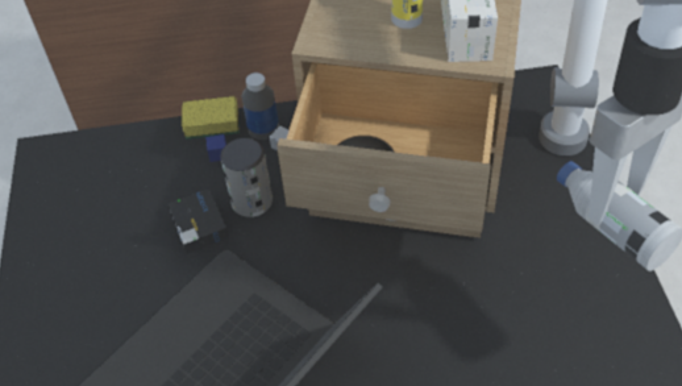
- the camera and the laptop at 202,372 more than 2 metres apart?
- no
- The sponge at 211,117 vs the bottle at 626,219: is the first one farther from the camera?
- yes
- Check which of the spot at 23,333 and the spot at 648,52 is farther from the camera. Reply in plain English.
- The spot at 23,333.
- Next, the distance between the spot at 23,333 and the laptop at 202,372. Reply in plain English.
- That's roughly 0.28 metres.
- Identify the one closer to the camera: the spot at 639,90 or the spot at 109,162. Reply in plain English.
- Should be the spot at 639,90.
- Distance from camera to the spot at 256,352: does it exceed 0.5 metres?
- yes
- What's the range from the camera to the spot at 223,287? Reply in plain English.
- Roughly 1.26 metres from the viewpoint.
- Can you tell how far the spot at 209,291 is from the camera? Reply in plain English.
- Depth: 1.25 metres.
